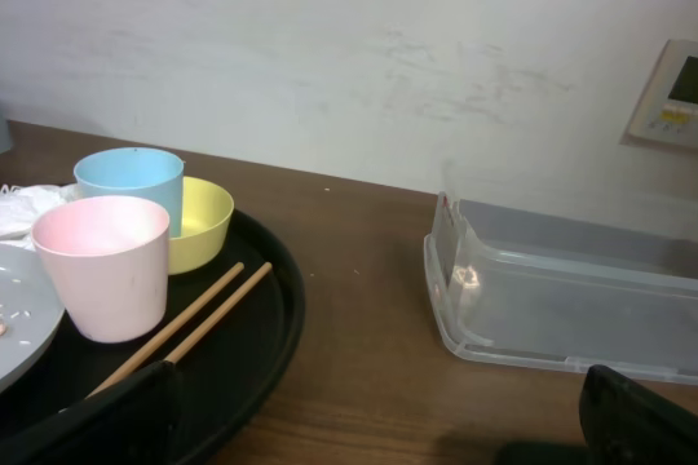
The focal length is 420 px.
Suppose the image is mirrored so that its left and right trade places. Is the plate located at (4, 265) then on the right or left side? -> right
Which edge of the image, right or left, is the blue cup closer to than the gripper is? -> left
